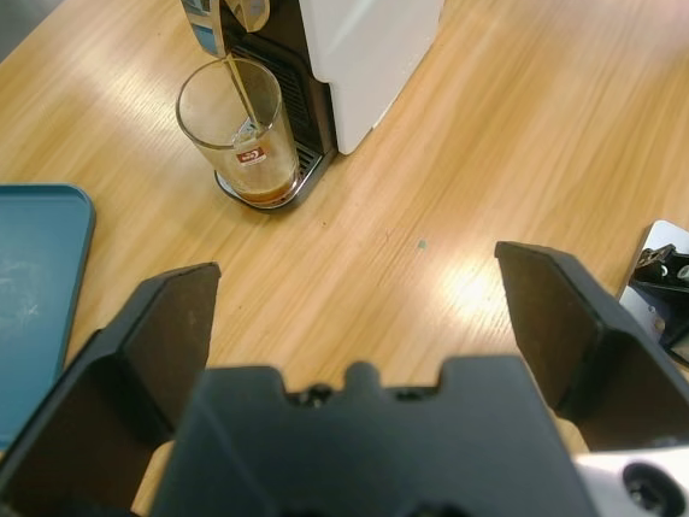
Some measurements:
please estimate depth for the white coffee machine at (353, 37)
=> 25.0 centimetres
what is distance of the blue tray at (11, 304) to the camera
=> 32.7 centimetres
Of the two, the point at (596, 63) and the point at (622, 348), which is closest to the camera?
=> the point at (622, 348)
Is the point at (554, 99) less than 26 centimetres from the camera? (Y/N)
=> N
How much is the distance from the white coffee machine at (353, 37) to the blue tray at (11, 304)?
=> 37.0 centimetres
